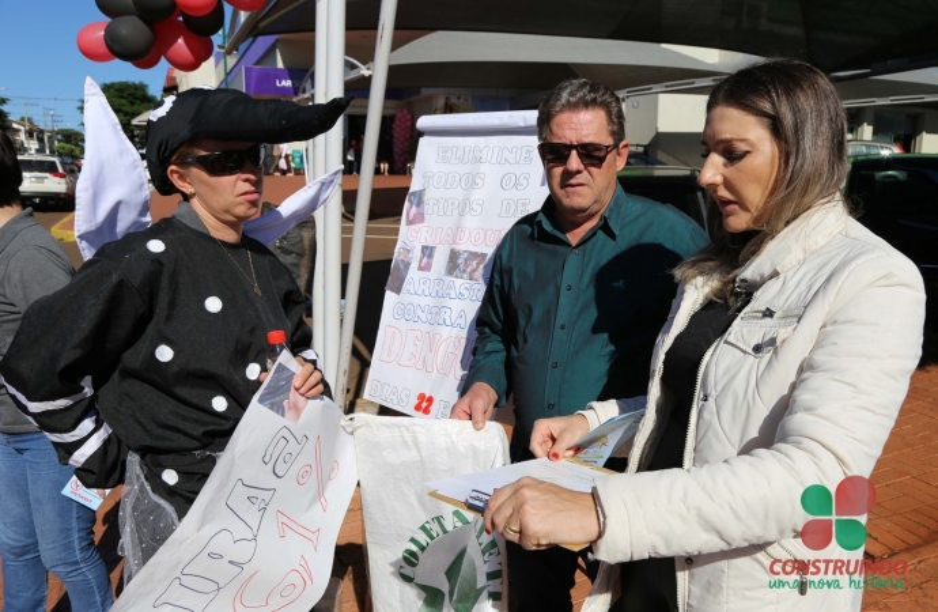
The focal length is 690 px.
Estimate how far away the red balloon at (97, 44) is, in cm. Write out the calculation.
Endpoints: (97, 21), (97, 62)
Real size ≈ 24.3 cm
Size in the image = 62 - 21 = 41 px
Depth = focal length × real size / size in the image = 690 × 24.3 / 41 = 409.0 cm
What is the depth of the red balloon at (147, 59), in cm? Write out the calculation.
Endpoints: (134, 66), (159, 47)
Real size ≈ 19.0 cm
Size in the image = √((159 - 134)² + (66 - 47)²) = 31 px
Depth = focal length × real size / size in the image = 690 × 19.0 / 31 = 422.9 cm
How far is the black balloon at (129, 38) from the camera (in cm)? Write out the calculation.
Endpoints: (104, 38), (154, 38)
Real size ≈ 28.2 cm
Size in the image = 154 - 104 = 50 px
Depth = focal length × real size / size in the image = 690 × 28.2 / 50 = 389.2 cm
